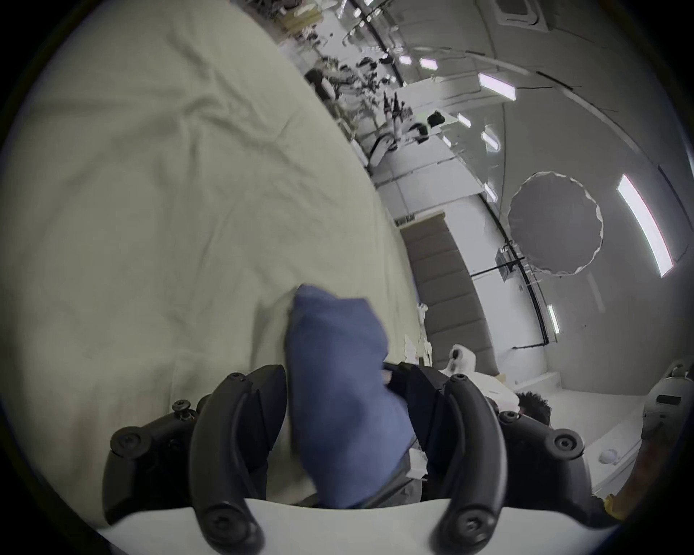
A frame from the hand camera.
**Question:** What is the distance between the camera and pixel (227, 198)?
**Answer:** approx. 0.132 m

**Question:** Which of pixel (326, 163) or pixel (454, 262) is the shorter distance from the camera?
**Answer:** pixel (326, 163)

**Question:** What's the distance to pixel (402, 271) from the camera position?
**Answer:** approx. 0.902 m

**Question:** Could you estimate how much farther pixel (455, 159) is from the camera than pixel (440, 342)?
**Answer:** approx. 1.880 m

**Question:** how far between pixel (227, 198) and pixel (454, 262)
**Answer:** approx. 1.272 m

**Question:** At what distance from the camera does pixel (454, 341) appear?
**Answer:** approx. 0.978 m

